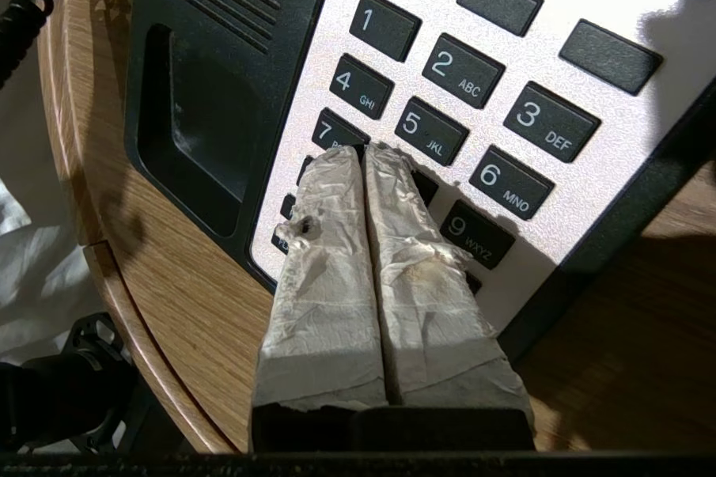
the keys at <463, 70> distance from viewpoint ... 104 mm
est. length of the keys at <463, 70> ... 15 mm
